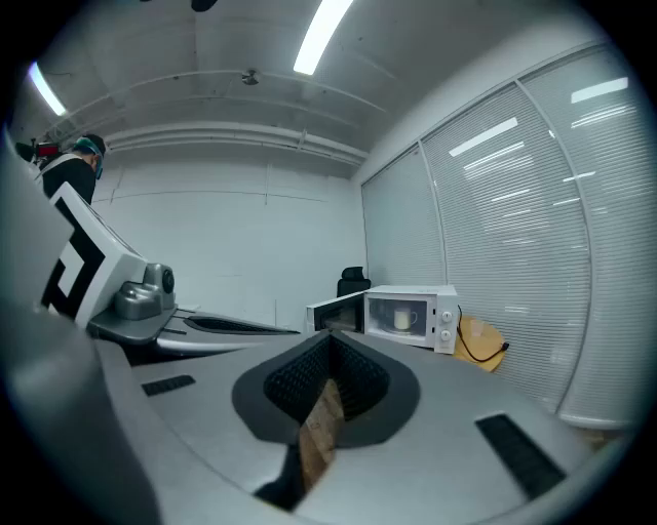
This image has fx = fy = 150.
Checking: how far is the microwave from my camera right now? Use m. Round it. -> 0.7 m
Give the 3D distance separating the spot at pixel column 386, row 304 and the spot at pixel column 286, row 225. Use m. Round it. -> 1.7 m
